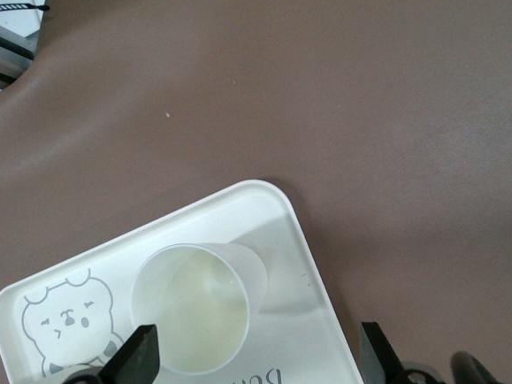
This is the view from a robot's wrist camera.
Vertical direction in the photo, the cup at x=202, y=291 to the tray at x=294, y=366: down.
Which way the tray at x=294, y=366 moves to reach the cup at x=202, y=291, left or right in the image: left.
